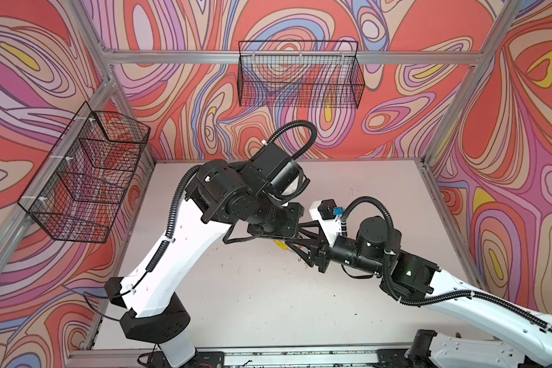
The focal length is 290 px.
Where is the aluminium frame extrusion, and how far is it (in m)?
(100, 41), 0.877 m
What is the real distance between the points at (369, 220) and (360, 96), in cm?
46.0
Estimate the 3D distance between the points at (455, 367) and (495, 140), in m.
0.669
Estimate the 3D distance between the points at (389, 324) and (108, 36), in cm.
119.8
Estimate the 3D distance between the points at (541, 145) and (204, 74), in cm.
100.2
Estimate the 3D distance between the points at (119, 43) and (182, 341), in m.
0.880
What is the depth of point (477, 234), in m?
0.978
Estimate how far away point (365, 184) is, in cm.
117.5
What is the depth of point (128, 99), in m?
1.042
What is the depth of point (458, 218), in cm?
108.4
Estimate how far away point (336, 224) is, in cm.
56.4
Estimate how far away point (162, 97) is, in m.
1.051
